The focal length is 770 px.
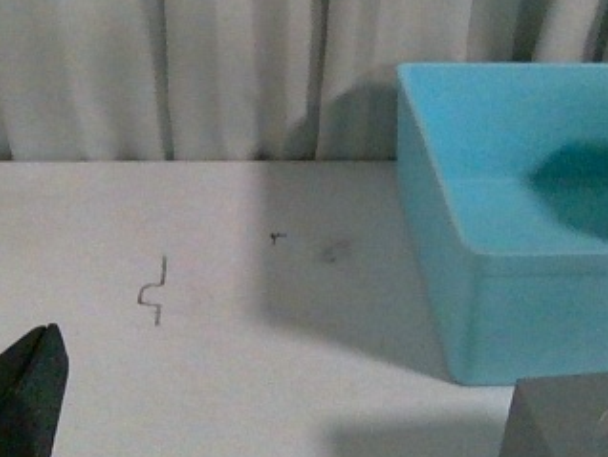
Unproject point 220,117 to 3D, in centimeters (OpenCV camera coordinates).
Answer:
(-6.7, -9.0, 61.0)

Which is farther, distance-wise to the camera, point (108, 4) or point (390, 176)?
point (390, 176)

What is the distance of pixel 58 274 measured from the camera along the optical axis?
1.686 feet

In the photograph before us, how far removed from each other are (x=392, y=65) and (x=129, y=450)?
0.339 metres

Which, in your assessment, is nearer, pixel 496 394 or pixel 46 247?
pixel 496 394

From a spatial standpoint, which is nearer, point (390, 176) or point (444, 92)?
point (444, 92)

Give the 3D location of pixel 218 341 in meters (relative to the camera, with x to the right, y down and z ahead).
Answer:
(-0.052, 0.068, 0.469)

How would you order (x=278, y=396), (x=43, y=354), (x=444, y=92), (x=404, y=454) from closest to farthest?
1. (x=43, y=354)
2. (x=404, y=454)
3. (x=278, y=396)
4. (x=444, y=92)

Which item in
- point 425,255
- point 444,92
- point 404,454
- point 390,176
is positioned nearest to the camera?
point 404,454

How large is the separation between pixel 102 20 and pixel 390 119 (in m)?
0.236

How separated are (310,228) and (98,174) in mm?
184

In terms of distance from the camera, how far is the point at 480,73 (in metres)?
0.568

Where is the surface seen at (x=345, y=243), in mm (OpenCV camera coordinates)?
(29, 10, 549)

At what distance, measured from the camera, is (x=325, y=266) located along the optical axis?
1.729 ft

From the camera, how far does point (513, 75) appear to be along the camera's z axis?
57.0 centimetres

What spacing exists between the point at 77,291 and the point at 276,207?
16.2 cm

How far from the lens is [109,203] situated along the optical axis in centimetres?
58.2

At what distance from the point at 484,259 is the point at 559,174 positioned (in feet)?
0.902

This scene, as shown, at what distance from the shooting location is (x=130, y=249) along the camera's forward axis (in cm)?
53.7

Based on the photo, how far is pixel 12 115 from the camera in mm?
589

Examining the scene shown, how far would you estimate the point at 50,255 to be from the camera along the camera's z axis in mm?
528

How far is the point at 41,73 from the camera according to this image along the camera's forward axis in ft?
1.856

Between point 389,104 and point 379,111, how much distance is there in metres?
0.010
